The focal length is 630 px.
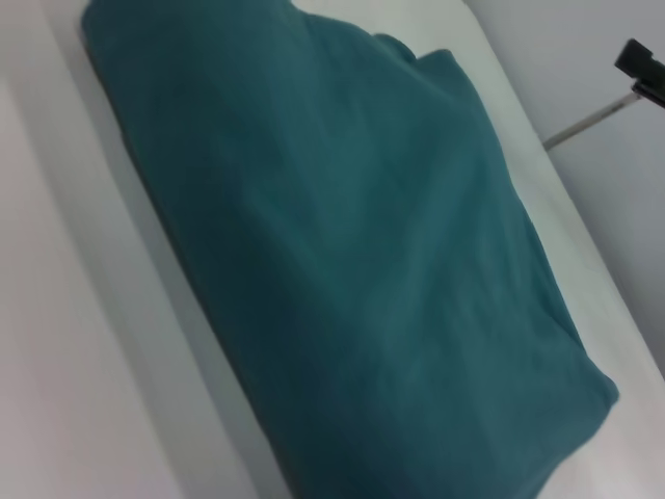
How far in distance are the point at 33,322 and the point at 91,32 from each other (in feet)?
0.360

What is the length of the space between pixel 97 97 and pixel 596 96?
0.612 meters

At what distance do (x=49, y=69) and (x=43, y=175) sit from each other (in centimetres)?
4.1

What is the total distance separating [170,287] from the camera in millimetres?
196

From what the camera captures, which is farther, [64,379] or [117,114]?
[117,114]

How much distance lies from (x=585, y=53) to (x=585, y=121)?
0.071 m

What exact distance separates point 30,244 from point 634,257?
66.2 cm

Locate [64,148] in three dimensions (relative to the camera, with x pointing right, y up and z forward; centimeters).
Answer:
(-7.8, 3.2, 19.0)

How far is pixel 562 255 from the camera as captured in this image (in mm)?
571

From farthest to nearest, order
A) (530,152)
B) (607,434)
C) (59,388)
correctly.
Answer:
1. (530,152)
2. (607,434)
3. (59,388)

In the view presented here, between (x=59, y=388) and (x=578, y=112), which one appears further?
(x=578, y=112)

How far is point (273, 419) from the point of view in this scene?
197 millimetres

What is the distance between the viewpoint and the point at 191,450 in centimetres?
17.4

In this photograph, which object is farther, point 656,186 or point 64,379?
point 656,186

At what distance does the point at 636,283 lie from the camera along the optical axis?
0.690 metres

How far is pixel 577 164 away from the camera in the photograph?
0.705 meters

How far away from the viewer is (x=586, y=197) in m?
0.704

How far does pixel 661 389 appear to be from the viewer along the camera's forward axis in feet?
2.056

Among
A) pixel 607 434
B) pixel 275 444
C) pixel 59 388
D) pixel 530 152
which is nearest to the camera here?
pixel 59 388

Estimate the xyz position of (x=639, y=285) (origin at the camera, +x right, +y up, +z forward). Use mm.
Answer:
(338, -34, 688)

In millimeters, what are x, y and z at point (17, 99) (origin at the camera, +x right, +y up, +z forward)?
(-89, 45, 185)

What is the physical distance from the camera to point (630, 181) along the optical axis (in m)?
0.680

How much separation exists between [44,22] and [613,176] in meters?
0.626
